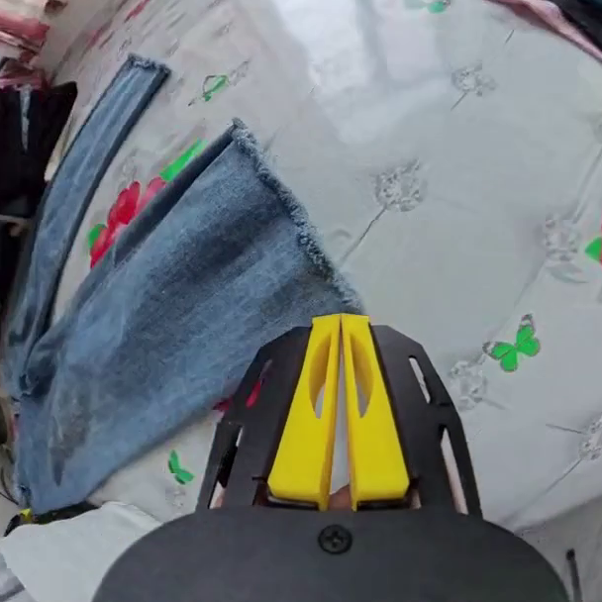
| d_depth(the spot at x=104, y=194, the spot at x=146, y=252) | 0.099 m |
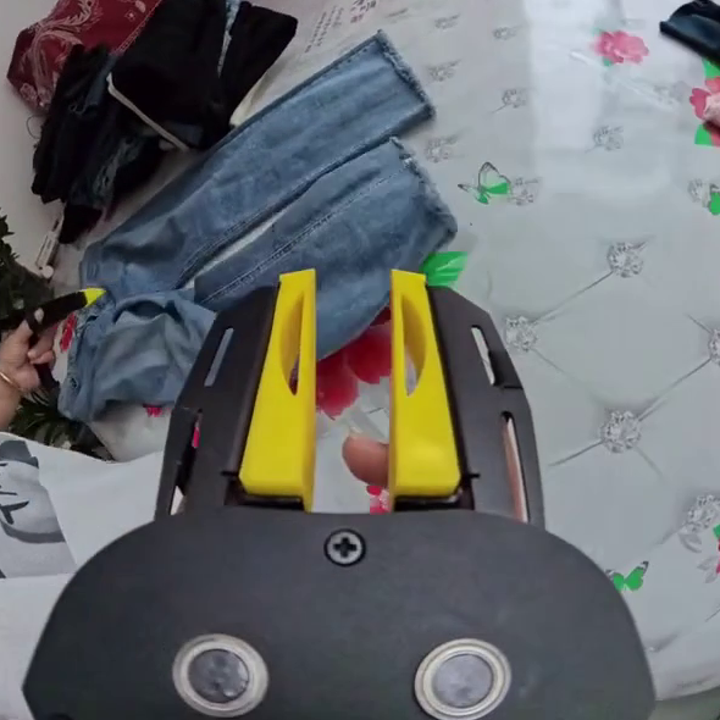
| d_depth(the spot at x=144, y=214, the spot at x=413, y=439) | 0.575 m |
